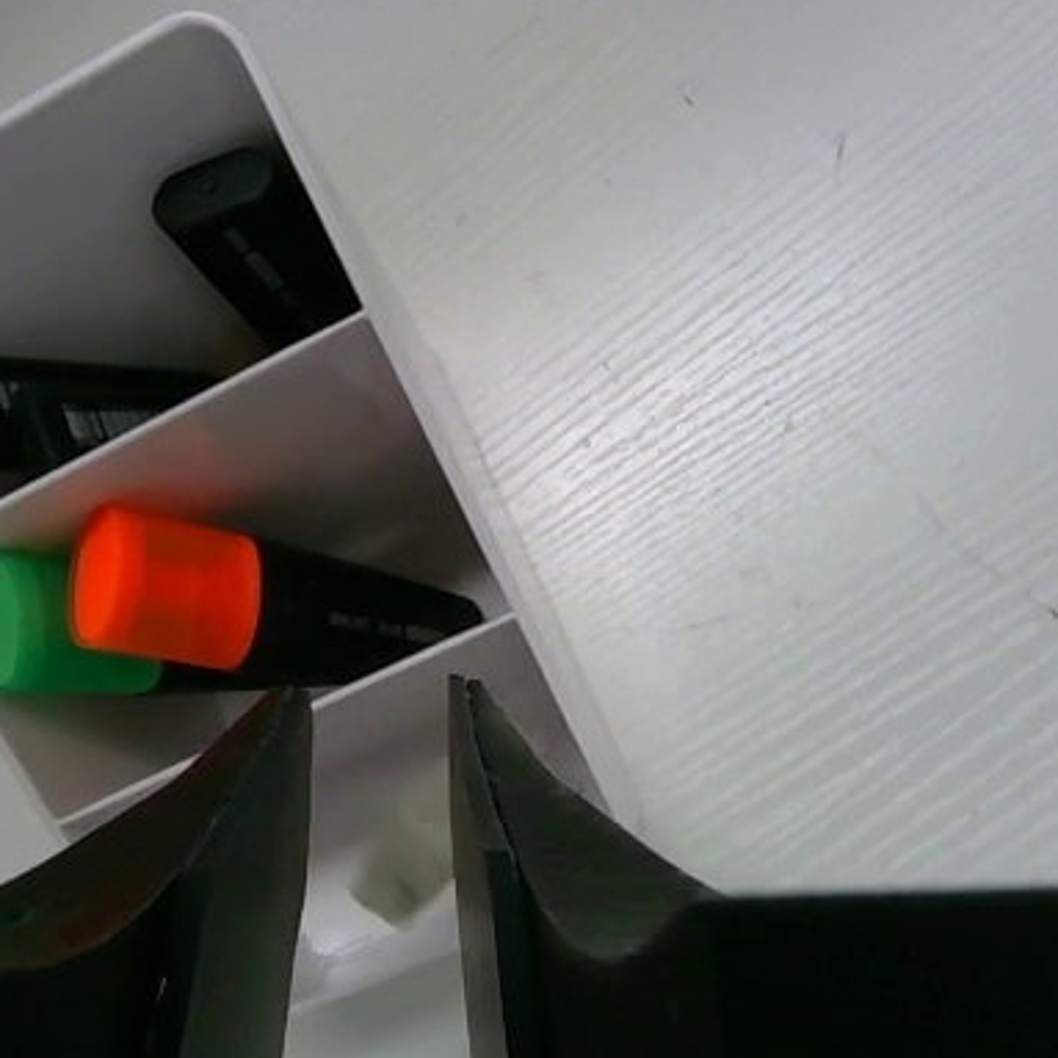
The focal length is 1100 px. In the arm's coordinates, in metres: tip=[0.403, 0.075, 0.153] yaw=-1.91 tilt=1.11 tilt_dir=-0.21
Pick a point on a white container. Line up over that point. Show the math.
White container: pixel (9, 247)
Spot straight below the gripper: (536, 750)
Offset right in the image ≈ -0.071 m
Offset up in the image ≈ 0.085 m
Image right, in the arm's axes = (cos(yaw), sin(yaw)) = (cos(-1.91), sin(-1.91)) = (-0.333, -0.943)
Image up, in the arm's axes = (-sin(yaw), cos(yaw)) = (0.943, -0.333)
Move = offset right · image right + offset up · image up = -0.071 · (-0.333, -0.943) + 0.085 · (0.943, -0.333) = (0.104, 0.039) m
New position = tip + move = (0.403, 0.075) + (0.104, 0.039) = (0.507, 0.114) m
Distance to move = √(0.104² + 0.039²) = 0.111 m
Lined up to begin with (within 0.02 m)? 0.111 ≥ 0.02, so no
